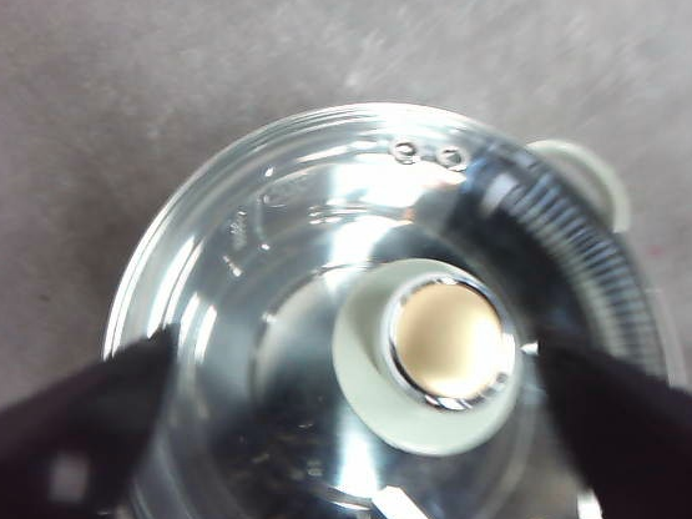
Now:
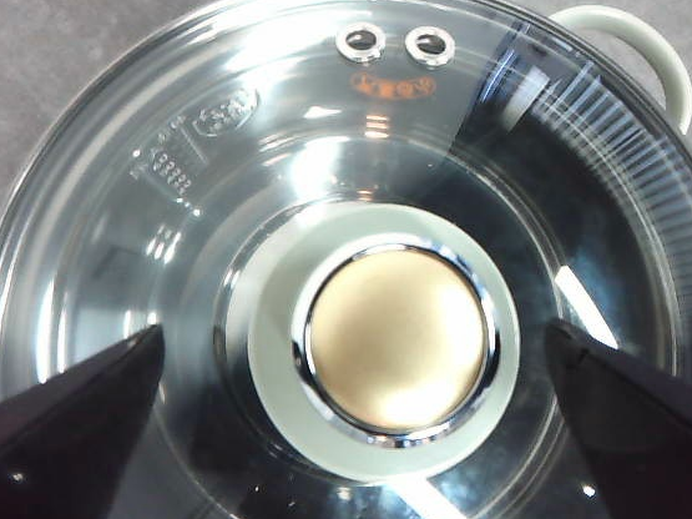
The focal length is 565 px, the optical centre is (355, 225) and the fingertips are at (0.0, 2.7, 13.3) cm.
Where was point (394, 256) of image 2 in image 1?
[446, 286]
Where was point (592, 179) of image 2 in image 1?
[551, 261]
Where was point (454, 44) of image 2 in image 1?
[469, 158]
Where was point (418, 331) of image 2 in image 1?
[463, 334]
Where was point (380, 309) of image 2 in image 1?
[439, 318]
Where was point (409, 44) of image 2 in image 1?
[438, 155]
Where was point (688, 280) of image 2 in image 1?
[621, 346]
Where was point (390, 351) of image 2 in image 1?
[446, 345]
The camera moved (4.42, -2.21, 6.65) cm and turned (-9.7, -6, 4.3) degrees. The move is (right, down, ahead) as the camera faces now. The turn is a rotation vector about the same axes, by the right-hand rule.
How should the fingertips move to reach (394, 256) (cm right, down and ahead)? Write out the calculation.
Match in image 1: (446, 286)
Lens distortion: small
Corrected for the turn = (446, 286) rotated by (9.7, 6, -4.3) degrees = (509, 181)
Shift in x = 509 - 394 = 115 px
Pixels from centre = 509 - 355 = 154 px
Depth = (focal length * move right - pixels from centre * move ahead) / shift = (565 * 4.42 - 154 * 6.65) / 115 = (2497.3 - 1024.1) / 115 = 1473.2 / 115 = 12.8 cm
Right of the camera = (x - centre x) * depth / focal length = (394 - 355) * 12.8 / 565 = 0.9 cm
Down from the camera = (y - centre y) * depth / focal length = (256 - 225) * 12.8 / 565 = 0.7 cm
Offset = (right, down, depth) - fingertips = (0.9, 0.7, 12.8) - (0.0, 2.7, 13.3) = (0.9, -2.0, -0.5) cm
Between the fingers? no
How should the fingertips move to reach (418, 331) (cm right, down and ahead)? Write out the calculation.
Match in image 1: (463, 334)
Lens distortion: small
Corrected for the turn = (463, 334) rotated by (9.7, 6, -4.3) degrees = (528, 228)
Shift in x = 528 - 418 = 110 px
Pixels from centre = 528 - 355 = 173 px
Depth = (focal length * move right - pixels from centre * move ahead) / shift = (565 * 4.42 - 173 * 6.65) / 110 = (2497.3 - 1150.45) / 110 = 1346.85 / 110 = 12.2 cm
Right of the camera = (x - centre x) * depth / focal length = (418 - 355) * 12.2 / 565 = 1.4 cm
Down from the camera = (y - centre y) * depth / focal length = (331 - 225) * 12.2 / 565 = 2.3 cm
Offset = (right, down, depth) - fingertips = (1.4, 2.3, 12.2) - (0.0, 2.7, 13.3) = (1.4, -0.4, -1.1) cm
Between the fingers? yes
